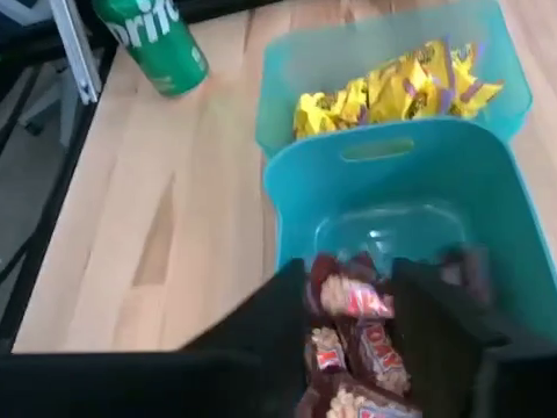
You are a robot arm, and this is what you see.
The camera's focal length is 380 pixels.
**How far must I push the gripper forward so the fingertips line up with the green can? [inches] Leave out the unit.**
11.0

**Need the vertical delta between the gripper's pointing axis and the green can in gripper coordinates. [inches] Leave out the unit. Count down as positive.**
-3.7

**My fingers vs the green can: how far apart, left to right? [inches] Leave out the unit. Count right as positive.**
-6.7

